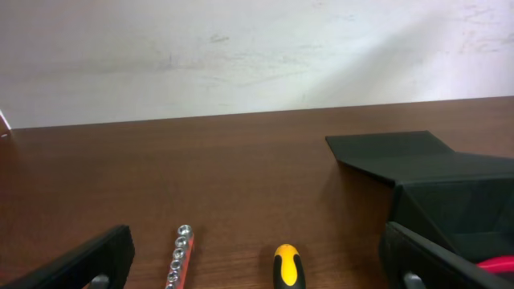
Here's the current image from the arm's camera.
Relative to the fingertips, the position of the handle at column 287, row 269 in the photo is lower.
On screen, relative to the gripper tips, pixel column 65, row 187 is higher.
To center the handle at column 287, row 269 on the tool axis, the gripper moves 3 cm to the right and 13 cm down.
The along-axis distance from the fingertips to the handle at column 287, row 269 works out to 9 cm.
